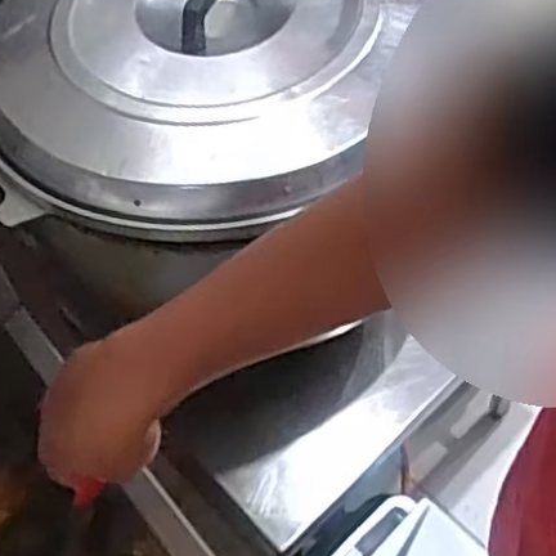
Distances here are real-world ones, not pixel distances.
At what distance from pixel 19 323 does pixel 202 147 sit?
0.256 m

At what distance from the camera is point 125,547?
85.4 cm

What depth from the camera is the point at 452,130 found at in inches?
16.94

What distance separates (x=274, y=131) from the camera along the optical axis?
2.392 ft

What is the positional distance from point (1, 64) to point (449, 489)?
120.1 cm

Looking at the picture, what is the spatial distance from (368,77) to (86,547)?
0.537 metres

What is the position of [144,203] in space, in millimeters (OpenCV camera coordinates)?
(-114, -65, 721)

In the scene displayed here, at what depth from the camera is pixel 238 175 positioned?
0.712 meters

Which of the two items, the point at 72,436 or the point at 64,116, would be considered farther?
the point at 64,116

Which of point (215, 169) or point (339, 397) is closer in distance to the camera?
point (215, 169)

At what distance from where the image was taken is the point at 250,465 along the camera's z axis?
3.337ft

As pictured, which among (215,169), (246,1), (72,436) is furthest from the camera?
(246,1)

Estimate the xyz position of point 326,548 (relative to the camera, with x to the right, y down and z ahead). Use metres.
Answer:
(0.065, 0.350, 1.115)

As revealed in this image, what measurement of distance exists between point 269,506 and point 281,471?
4.1 centimetres

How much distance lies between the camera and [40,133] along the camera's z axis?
724mm

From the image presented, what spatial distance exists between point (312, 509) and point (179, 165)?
1.623ft

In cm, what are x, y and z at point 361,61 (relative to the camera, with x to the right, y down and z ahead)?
(7.7, -20.2, 75.1)

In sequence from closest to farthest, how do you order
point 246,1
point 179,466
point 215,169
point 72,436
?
point 72,436 < point 215,169 < point 246,1 < point 179,466

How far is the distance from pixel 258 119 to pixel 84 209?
171mm

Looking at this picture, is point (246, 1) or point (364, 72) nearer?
point (364, 72)

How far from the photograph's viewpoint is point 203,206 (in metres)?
0.713

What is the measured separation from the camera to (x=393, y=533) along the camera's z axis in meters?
1.048

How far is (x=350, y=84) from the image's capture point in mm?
742
